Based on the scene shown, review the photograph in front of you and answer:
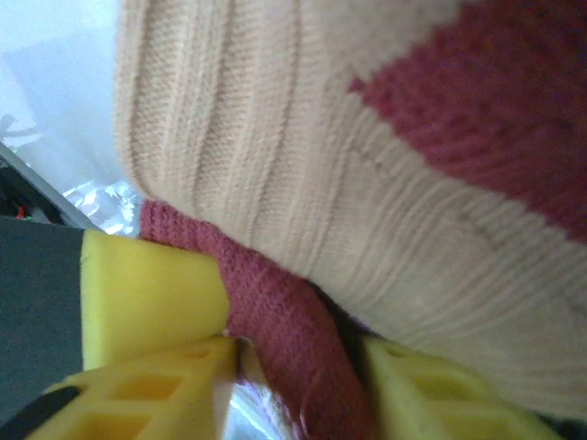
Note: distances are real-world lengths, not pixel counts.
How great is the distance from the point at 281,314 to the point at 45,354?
0.05 meters

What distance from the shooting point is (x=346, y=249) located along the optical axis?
2.49 inches

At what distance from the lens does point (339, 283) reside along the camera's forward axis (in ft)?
0.23

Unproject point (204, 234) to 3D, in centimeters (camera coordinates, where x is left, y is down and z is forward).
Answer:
(2.0, 0.3, 8.1)

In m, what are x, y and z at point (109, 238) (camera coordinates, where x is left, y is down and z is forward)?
(0.041, 0.004, 0.079)

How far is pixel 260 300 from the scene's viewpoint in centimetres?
7.7

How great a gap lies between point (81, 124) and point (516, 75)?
0.503ft

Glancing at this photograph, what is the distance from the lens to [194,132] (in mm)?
61

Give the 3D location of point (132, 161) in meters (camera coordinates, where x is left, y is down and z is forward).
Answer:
(0.031, -0.011, 0.068)

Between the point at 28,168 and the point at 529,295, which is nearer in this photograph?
the point at 529,295

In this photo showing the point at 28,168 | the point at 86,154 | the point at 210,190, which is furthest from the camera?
the point at 28,168

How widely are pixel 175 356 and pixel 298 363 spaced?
0.085 ft

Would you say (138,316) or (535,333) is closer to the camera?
(535,333)

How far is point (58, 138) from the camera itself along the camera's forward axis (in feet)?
0.58

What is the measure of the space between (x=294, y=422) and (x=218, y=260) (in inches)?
1.47

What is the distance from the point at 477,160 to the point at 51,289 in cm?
8.6

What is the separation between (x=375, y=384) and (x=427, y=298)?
2.9cm

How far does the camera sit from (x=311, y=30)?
0.05 meters

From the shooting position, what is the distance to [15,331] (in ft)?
0.25

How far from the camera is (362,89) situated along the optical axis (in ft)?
0.17

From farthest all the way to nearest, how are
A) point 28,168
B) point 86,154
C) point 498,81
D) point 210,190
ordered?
point 28,168 → point 86,154 → point 210,190 → point 498,81

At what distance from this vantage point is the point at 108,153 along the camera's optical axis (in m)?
0.14

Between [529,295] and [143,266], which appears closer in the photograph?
[529,295]
